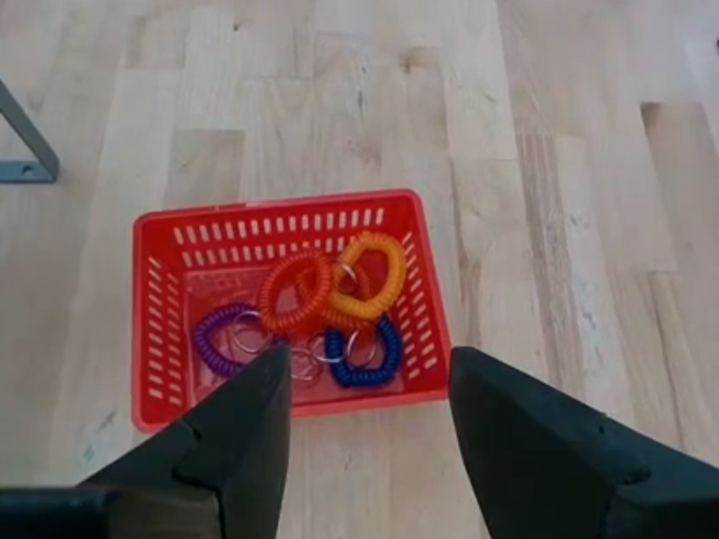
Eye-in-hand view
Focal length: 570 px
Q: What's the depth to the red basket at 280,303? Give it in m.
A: About 0.33 m from the camera.
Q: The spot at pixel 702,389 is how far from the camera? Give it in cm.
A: It's roughly 34 cm from the lens.
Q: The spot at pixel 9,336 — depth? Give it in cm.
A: I'd estimate 32 cm.
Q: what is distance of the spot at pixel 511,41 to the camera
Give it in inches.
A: That's 17 in.
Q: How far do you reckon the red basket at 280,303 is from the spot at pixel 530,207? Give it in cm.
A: I get 18 cm.
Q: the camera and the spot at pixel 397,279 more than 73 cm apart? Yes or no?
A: no
